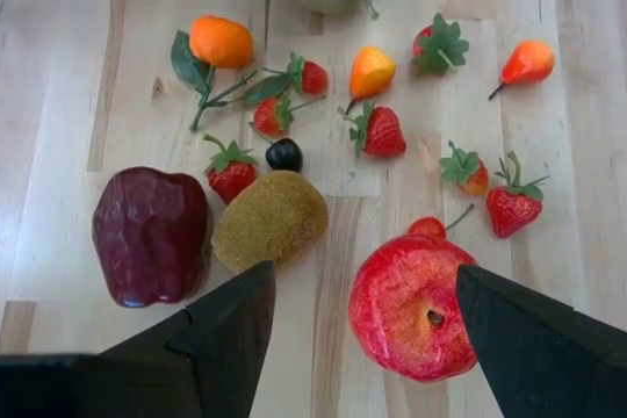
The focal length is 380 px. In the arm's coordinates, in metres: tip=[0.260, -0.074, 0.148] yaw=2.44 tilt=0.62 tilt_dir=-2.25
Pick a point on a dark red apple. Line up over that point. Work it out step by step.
Dark red apple: at (150, 233)
Spot straight below the gripper: (356, 296)
Offset right in the picture ≈ -0.114 m
Offset up in the picture ≈ 0.034 m
Picture right, in the arm's axes = (cos(yaw), sin(yaw)) = (cos(2.44), sin(2.44)) = (-0.764, 0.645)
Picture up, in the arm's axes = (-sin(yaw), cos(yaw)) = (-0.645, -0.764)
Move = offset right × picture right + offset up × picture up = -0.114 × (-0.764, 0.645) + 0.034 × (-0.645, -0.764) = (0.065, -0.100) m
Goal = tip + move = (0.260, -0.074) + (0.065, -0.100) = (0.325, -0.174) m
Distance to move = √(0.065² + (-0.100)²) = 0.119 m
Lined up before the move (within 0.02 m)? 0.119 ≥ 0.02, so no
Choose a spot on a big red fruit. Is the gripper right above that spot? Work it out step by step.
Big red fruit: at (411, 308)
Spot straight below the gripper: (356, 296)
Offset right in the picture ≈ 0.026 m
Offset up in the picture ≈ -0.006 m
Picture right, in the arm's axes = (cos(yaw), sin(yaw)) = (cos(2.44), sin(2.44)) = (-0.764, 0.645)
Picture up, in the arm's axes = (-sin(yaw), cos(yaw)) = (-0.645, -0.764)
Move = offset right × picture right + offset up × picture up = 0.026 × (-0.764, 0.645) + (-0.006) × (-0.645, -0.764) = (-0.016, 0.021) m
Goal = tip + move = (0.260, -0.074) + (-0.016, 0.021) = (0.244, -0.053) m
Distance to move = √((-0.016)² + 0.021²) = 0.026 m
Lined up (within 0.02 m)? 0.026 ≥ 0.02, so no
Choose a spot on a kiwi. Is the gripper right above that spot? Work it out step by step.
Kiwi: at (269, 220)
Spot straight below the gripper: (356, 296)
Offset right in the picture ≈ -0.047 m
Offset up in the picture ≈ 0.042 m
Picture right, in the arm's axes = (cos(yaw), sin(yaw)) = (cos(2.44), sin(2.44)) = (-0.764, 0.645)
Picture up, in the arm's axes = (-sin(yaw), cos(yaw)) = (-0.645, -0.764)
Move = offset right × picture right + offset up × picture up = -0.047 × (-0.764, 0.645) + 0.042 × (-0.645, -0.764) = (0.009, -0.062) m
Goal = tip + move = (0.260, -0.074) + (0.009, -0.062) = (0.269, -0.136) m
Distance to move = √(0.009² + (-0.062)²) = 0.063 m
Lined up (within 0.02 m)? 0.063 ≥ 0.02, so no
